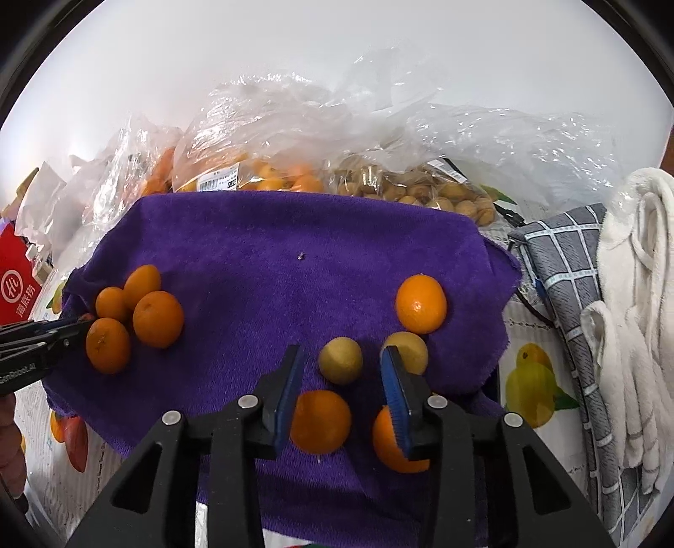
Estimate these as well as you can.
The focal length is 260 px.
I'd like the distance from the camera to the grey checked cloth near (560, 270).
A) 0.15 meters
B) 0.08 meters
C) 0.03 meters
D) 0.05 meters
A

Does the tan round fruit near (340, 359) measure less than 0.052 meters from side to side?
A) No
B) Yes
B

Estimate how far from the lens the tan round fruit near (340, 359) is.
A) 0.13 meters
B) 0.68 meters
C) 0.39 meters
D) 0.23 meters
A

